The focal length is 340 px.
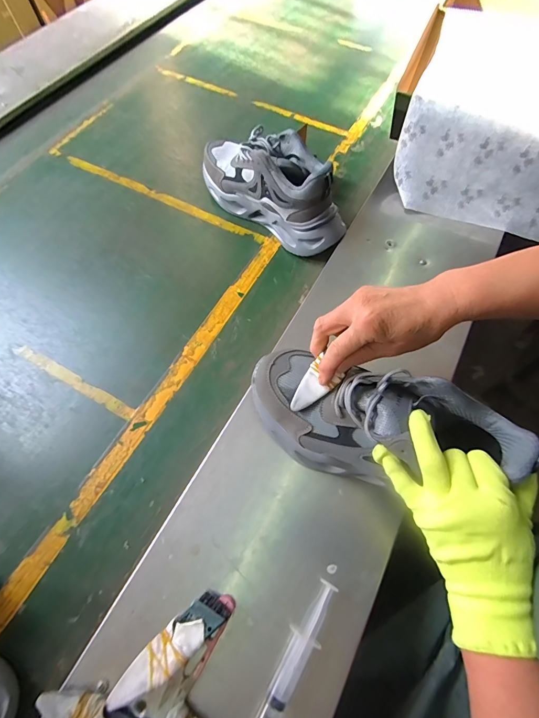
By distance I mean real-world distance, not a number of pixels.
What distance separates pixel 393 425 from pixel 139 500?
0.33 meters

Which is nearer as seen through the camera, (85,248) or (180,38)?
(85,248)

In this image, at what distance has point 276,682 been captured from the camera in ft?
1.01

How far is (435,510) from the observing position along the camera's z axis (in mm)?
283

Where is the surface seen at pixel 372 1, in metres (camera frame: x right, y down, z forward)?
(0.394, -1.344, 1.302)

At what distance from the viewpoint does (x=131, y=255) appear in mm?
622

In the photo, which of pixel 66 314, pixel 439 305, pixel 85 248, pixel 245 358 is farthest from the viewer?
pixel 85 248

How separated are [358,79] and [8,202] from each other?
0.86 metres

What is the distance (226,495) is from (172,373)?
20.4 cm

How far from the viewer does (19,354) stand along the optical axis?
0.54m

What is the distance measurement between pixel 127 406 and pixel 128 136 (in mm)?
642

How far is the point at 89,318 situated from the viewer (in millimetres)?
566

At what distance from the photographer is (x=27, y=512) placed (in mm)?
435

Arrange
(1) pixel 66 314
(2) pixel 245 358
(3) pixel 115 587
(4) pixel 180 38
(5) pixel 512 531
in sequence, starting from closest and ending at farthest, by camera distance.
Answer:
(5) pixel 512 531 → (3) pixel 115 587 → (2) pixel 245 358 → (1) pixel 66 314 → (4) pixel 180 38

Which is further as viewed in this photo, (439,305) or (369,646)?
(369,646)

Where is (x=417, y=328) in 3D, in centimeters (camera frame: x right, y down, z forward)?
(13.7, -2.7, 30.6)

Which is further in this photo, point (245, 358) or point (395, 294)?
point (245, 358)

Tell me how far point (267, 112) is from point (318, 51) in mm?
303

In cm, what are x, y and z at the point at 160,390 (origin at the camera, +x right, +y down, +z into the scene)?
(-15.6, 4.8, 50.1)

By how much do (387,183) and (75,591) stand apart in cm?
77.4

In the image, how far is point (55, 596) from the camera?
15.30 inches

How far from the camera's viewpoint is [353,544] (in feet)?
1.21

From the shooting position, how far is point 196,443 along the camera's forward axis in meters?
0.46
